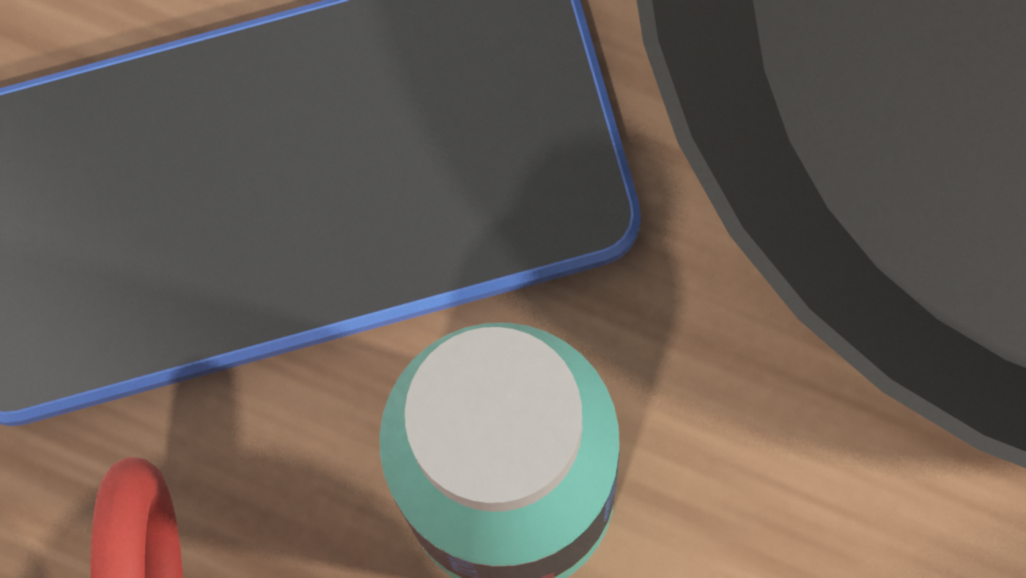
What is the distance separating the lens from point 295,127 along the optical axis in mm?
573

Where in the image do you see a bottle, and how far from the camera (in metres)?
(502, 452), 0.463 metres

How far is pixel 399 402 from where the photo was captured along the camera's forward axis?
1.606 feet

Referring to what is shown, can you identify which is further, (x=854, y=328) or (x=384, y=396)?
(x=384, y=396)

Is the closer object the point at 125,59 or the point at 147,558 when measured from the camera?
the point at 147,558

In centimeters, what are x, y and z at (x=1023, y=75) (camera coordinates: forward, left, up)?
(57.6, -10.7, 4.5)

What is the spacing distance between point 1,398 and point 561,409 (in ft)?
0.496

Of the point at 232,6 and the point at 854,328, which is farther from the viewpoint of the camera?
the point at 232,6

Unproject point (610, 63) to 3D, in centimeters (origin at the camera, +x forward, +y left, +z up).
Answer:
(58.3, -2.1, 4.8)

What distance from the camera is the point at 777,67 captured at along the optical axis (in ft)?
1.895

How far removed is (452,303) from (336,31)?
0.063 m

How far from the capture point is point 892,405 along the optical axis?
0.567 meters

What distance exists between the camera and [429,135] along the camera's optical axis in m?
0.572

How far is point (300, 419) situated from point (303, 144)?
57 millimetres

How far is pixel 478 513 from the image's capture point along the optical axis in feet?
1.566

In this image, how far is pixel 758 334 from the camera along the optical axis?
1.873 feet

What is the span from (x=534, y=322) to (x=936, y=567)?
3.80 inches

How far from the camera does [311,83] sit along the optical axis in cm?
57.5
